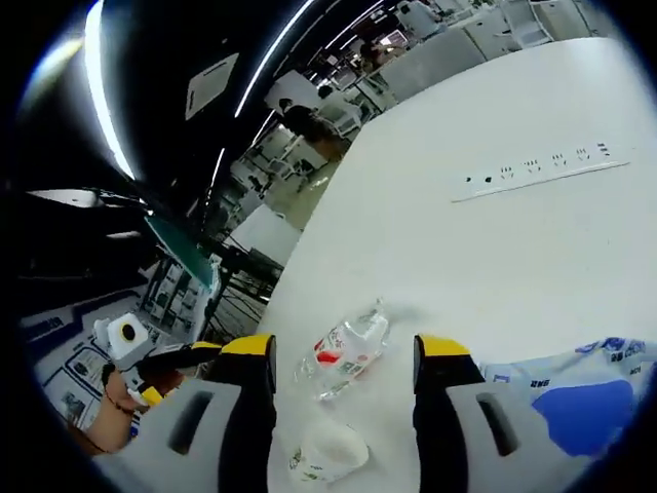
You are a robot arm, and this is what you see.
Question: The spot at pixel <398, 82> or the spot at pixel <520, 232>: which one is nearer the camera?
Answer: The spot at pixel <520, 232> is nearer.

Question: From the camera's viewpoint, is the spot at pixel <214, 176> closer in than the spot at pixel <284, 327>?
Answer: No.

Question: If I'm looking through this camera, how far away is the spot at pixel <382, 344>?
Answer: It's roughly 20.7 centimetres from the lens.

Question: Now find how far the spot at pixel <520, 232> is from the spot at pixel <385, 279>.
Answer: About 18.7 centimetres.

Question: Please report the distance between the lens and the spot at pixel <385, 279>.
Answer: Somewhere near 29.0 centimetres.

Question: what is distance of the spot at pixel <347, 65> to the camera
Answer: About 248.5 centimetres from the camera.

